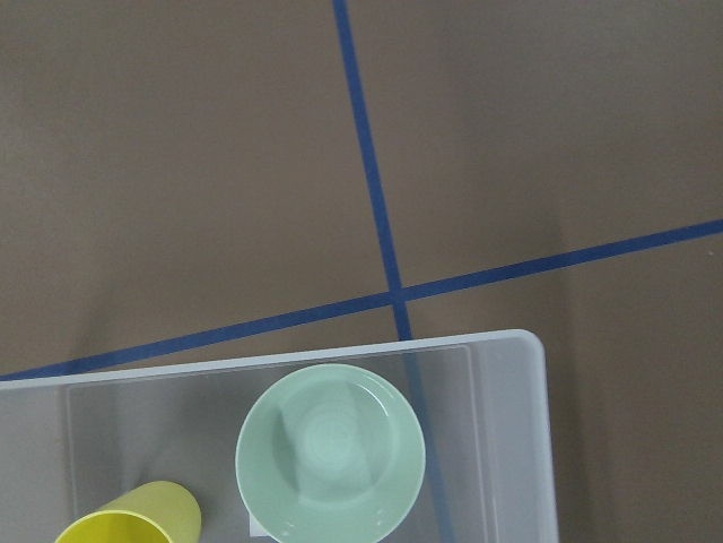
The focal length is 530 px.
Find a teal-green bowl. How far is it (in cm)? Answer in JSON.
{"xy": [329, 453], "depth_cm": 37.5}
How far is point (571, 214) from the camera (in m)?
0.392
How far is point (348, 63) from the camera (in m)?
0.390
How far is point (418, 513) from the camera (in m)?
0.378
